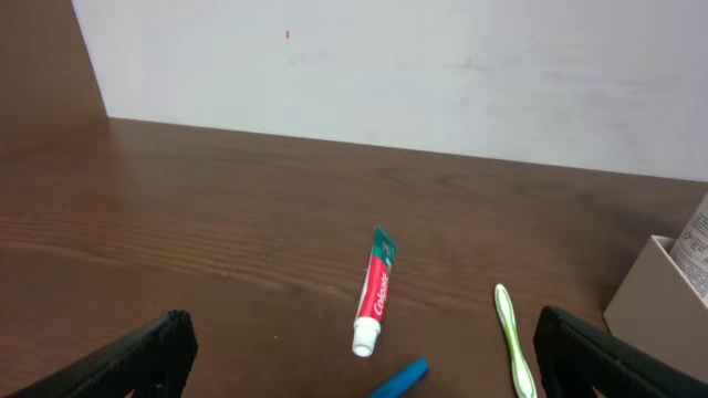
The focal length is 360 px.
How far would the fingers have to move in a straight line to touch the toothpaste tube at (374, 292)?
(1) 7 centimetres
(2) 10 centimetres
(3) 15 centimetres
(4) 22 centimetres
(4) 22 centimetres
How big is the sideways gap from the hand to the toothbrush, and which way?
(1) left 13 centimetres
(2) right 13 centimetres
(2) right 13 centimetres
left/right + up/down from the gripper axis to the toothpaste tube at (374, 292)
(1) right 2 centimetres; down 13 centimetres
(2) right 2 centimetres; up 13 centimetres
(1) right 2 centimetres; down 13 centimetres
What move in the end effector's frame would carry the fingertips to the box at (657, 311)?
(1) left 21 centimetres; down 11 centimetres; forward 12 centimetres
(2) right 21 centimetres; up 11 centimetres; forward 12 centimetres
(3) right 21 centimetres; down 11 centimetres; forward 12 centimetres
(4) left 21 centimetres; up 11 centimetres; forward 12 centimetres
(3) right 21 centimetres; down 11 centimetres; forward 12 centimetres
